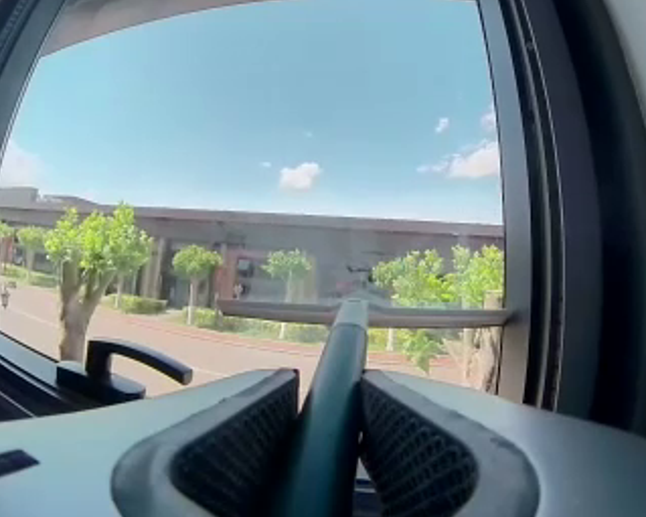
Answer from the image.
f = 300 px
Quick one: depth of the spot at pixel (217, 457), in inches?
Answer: ~2.7 inches
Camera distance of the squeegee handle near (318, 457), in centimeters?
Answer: ~8.8 centimeters
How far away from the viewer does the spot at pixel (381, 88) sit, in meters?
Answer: ~0.324 meters
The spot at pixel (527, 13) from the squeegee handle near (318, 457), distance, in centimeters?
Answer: ~32.8 centimeters
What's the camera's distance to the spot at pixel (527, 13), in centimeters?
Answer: ~17.8 centimeters
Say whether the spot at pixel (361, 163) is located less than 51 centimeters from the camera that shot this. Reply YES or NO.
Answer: YES
